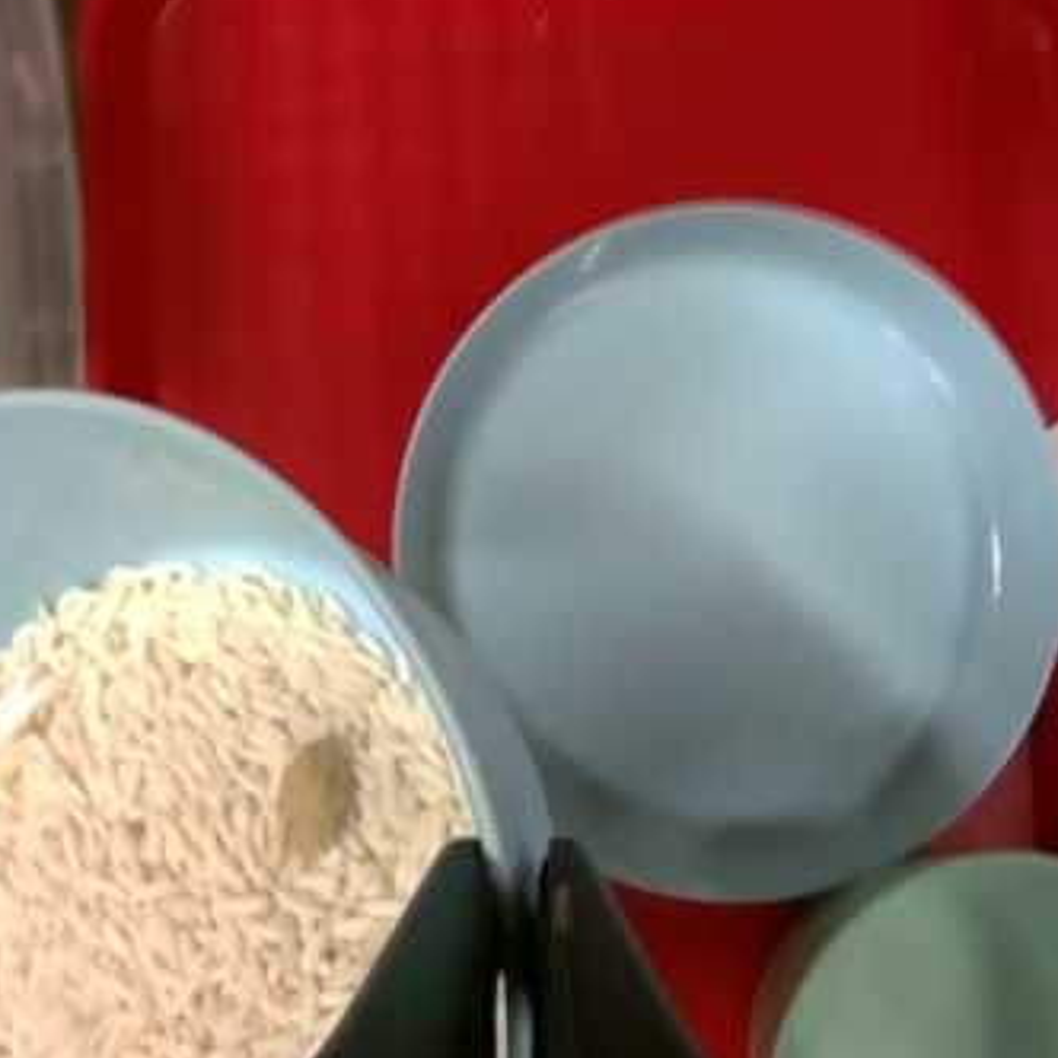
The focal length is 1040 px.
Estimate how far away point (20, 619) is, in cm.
14.2
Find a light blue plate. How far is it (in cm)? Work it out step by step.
Position in the image: (731, 524)
Edge pixels: (570, 248), (933, 832)
Apparent size = sqrt((933 - 570)^2 + (832 - 248)^2) = 688 px
Physical size: about 18.8 cm
Depth = focal length * physical size / apparent size = 1040 * 18.8 / 688 = 28.4 cm
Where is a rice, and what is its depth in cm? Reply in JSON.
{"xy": [135, 957], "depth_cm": 12.6}
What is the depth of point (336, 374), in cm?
28.8
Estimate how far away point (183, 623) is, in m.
0.14
